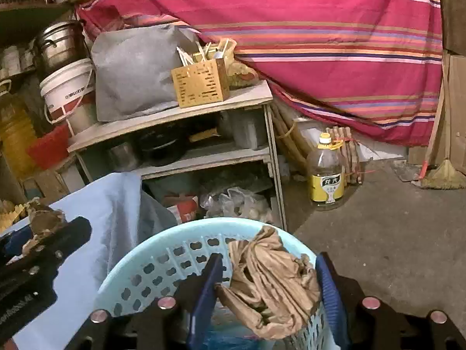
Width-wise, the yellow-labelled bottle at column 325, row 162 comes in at 15.8 centimetres.
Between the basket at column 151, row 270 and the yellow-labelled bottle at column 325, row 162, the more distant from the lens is the yellow-labelled bottle.
